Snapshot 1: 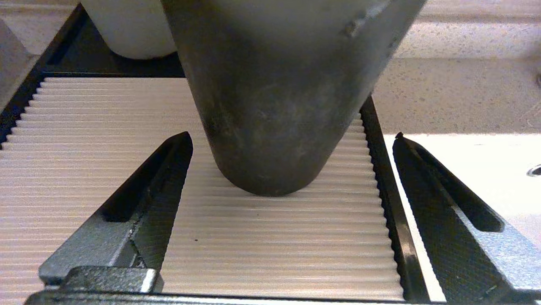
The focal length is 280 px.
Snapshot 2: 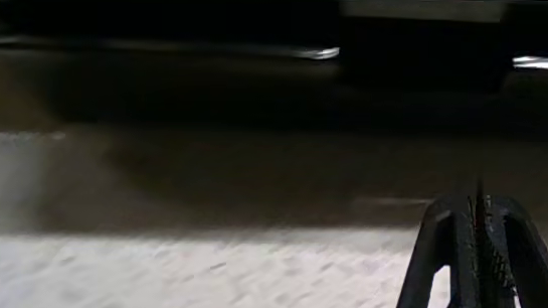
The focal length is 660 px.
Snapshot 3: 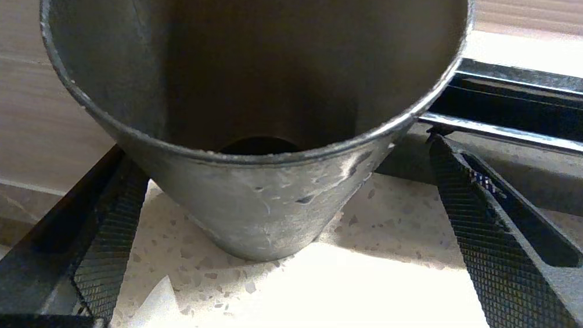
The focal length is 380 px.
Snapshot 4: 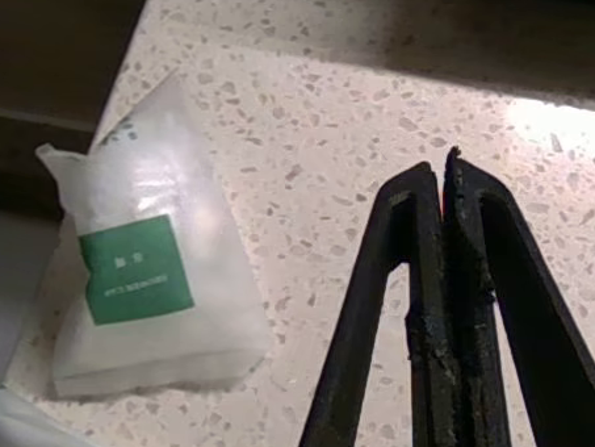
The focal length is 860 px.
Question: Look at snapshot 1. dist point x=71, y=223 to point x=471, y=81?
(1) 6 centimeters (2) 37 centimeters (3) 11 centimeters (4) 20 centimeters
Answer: (2)

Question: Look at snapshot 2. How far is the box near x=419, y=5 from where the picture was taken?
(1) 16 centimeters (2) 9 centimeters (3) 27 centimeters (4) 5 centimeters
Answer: (1)

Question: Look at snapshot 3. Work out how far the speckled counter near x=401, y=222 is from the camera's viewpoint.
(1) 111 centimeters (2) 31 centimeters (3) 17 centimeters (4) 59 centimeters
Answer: (3)

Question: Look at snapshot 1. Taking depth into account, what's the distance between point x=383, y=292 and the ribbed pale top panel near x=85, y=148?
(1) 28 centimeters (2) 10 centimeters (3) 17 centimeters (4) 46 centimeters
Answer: (3)

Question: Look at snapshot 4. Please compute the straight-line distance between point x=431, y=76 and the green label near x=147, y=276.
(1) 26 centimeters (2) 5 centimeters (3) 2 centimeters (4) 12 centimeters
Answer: (4)

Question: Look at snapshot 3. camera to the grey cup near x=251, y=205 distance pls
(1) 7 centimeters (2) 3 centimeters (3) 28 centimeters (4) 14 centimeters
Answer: (1)

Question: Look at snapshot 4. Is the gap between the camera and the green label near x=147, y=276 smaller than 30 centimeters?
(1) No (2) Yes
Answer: (2)

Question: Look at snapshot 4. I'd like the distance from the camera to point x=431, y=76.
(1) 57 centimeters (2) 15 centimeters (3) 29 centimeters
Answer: (3)

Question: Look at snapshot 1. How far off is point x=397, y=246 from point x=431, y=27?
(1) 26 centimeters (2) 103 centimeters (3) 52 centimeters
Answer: (1)

